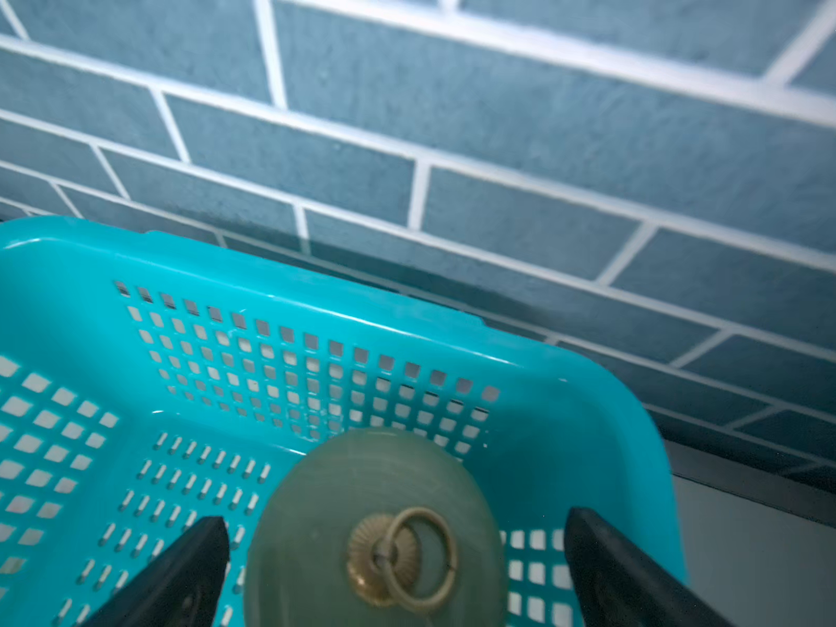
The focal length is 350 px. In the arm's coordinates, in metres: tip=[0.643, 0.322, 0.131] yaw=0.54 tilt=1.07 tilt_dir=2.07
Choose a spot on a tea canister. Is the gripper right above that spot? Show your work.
Tea canister: at (368, 484)
Going straight down, the gripper lands at: (383, 528)
Gap right in the picture: about -0.005 m
Gap up in the picture: about 0.013 m
Picture right, in the arm's axes = (cos(yaw), sin(yaw)) = (cos(0.54), sin(0.54)) = (0.858, 0.514)
Picture up, in the arm's axes = (-sin(yaw), cos(yaw)) = (-0.514, 0.858)
Move = gap right * picture right + gap up * picture up = -0.005 * (0.858, 0.514) + 0.013 * (-0.514, 0.858) = (-0.011, 0.009) m
New position = tip + move = (0.643, 0.322) + (-0.011, 0.009) = (0.632, 0.331) m
Length of the move = sqrt((-0.011)^2 + 0.009^2) = 0.014 m
Lined up (within 0.02 m)? 0.014 < 0.02, so yes
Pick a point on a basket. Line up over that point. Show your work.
Basket: at (42, 260)
Going straight down, the gripper lands at: (383, 528)
Gap right in the picture: about -0.139 m
Gap up in the picture: about 0.087 m
Picture right, in the arm's axes = (cos(yaw), sin(yaw)) = (cos(0.54), sin(0.54)) = (0.858, 0.514)
Picture up, in the arm's axes = (-sin(yaw), cos(yaw)) = (-0.514, 0.858)
Move = gap right * picture right + gap up * picture up = -0.139 * (0.858, 0.514) + 0.087 * (-0.514, 0.858) = (-0.164, 0.003) m
New position = tip + move = (0.643, 0.322) + (-0.164, 0.003) = (0.479, 0.325) m
Length of the move = sqrt((-0.164)^2 + 0.003^2) = 0.164 m
Lined up before moving (within 0.02 m)? 0.164 >= 0.02, so no
